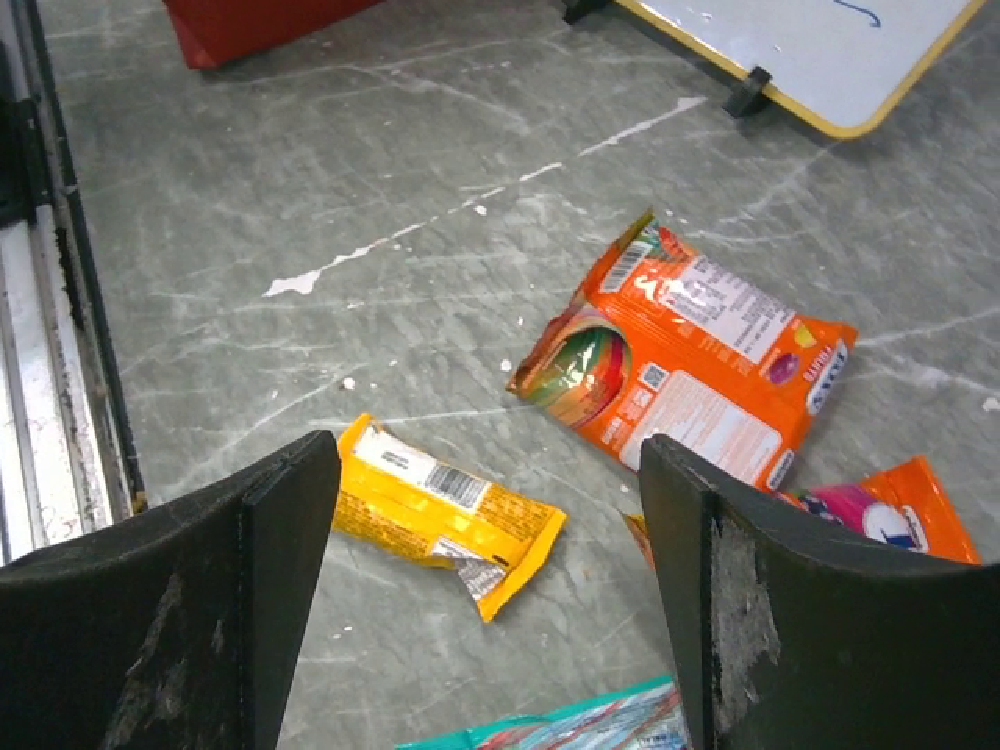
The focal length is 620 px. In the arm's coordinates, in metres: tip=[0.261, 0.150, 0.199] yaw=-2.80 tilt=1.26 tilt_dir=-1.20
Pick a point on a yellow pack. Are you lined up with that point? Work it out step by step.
Yellow pack: pixel (446, 517)
Spot straight below the gripper: (538, 531)
Gap right in the picture ≈ -0.047 m
Gap up in the picture ≈ 0.006 m
Picture right, in the arm's axes = (cos(yaw), sin(yaw)) = (cos(-2.80), sin(-2.80)) = (-0.942, -0.335)
Picture up, in the arm's axes = (-sin(yaw), cos(yaw)) = (0.335, -0.942)
Move = gap right * picture right + gap up * picture up = -0.047 * (-0.942, -0.335) + 0.006 * (0.335, -0.942) = (0.046, 0.010) m
Target = tip + move = (0.261, 0.150) + (0.046, 0.010) = (0.307, 0.160) m
Distance to move = sqrt(0.046^2 + 0.010^2) = 0.047 m
Lined up (within 0.02 m)? 0.047 >= 0.02, so no
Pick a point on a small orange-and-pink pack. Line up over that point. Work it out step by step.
Small orange-and-pink pack: pixel (894, 524)
Spot straight below the gripper: (538, 531)
Gap right in the picture ≈ 0.171 m
Gap up in the picture ≈ 0.000 m
Picture right, in the arm's axes = (cos(yaw), sin(yaw)) = (cos(-2.80), sin(-2.80)) = (-0.942, -0.335)
Picture up, in the arm's axes = (-sin(yaw), cos(yaw)) = (0.335, -0.942)
Move = gap right * picture right + gap up * picture up = 0.171 * (-0.942, -0.335) + 0.000 * (0.335, -0.942) = (-0.161, -0.057) m
Target = tip + move = (0.261, 0.150) + (-0.161, -0.057) = (0.100, 0.093) m
Distance to move = sqrt((-0.161)^2 + (-0.057)^2) = 0.171 m
Lined up before moving (within 0.02 m)? 0.171 >= 0.02, so no
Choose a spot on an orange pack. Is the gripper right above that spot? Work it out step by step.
Orange pack: pixel (688, 367)
Spot straight below the gripper: (538, 531)
Gap right in the picture ≈ 0.079 m
Gap up in the picture ≈ 0.079 m
Picture right, in the arm's axes = (cos(yaw), sin(yaw)) = (cos(-2.80), sin(-2.80)) = (-0.942, -0.335)
Picture up, in the arm's axes = (-sin(yaw), cos(yaw)) = (0.335, -0.942)
Move = gap right * picture right + gap up * picture up = 0.079 * (-0.942, -0.335) + 0.079 * (0.335, -0.942) = (-0.048, -0.101) m
Target = tip + move = (0.261, 0.150) + (-0.048, -0.101) = (0.213, 0.049) m
Distance to move = sqrt((-0.048)^2 + (-0.101)^2) = 0.112 m
Lined up (within 0.02 m)? 0.112 >= 0.02, so no
